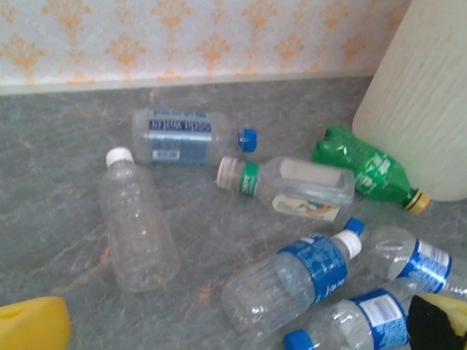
Moving the green bottle at 381,180 over to the blue-capped bottle at 166,136 requires a horizontal shift in the frame to the left.
Since the white cap at 118,153 won't move, the green bottle at 381,180 must go to the left in the image to meet it.
The blue label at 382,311 is, relative to the gripper in this image, on the right.
The green bottle at 381,180 is the target; the vertical direction the blue label needs to travel in the image is up.
The way the blue label must go, vertically in the frame, to land at the blue-capped bottle at 166,136 is up.
